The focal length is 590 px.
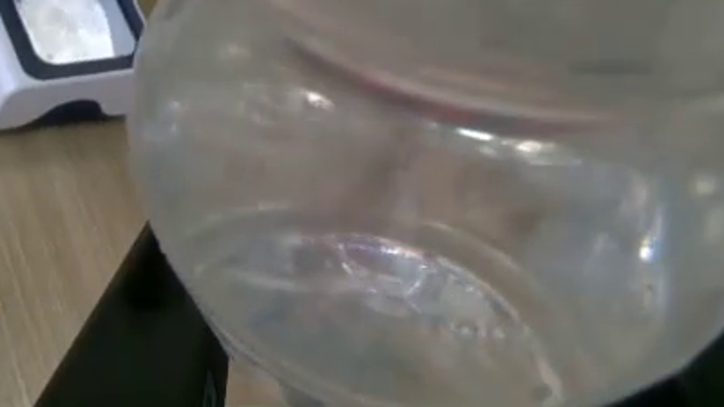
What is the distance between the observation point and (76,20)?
0.360 m

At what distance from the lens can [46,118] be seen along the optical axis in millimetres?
371

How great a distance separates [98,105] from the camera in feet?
1.275

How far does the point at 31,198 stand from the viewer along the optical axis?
36.9 centimetres

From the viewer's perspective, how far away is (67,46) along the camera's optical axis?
0.349m

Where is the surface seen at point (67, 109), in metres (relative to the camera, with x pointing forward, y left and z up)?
(0.371, 0.191, 0.061)

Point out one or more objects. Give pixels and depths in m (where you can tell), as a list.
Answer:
- white scanner [42, 38]: 0.340 m
- jar [444, 178]

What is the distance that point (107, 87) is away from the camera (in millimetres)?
370

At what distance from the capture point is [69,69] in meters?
0.341

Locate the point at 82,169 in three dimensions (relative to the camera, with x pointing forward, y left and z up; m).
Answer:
(0.403, 0.196, 0.024)

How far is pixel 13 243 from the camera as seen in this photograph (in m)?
0.350
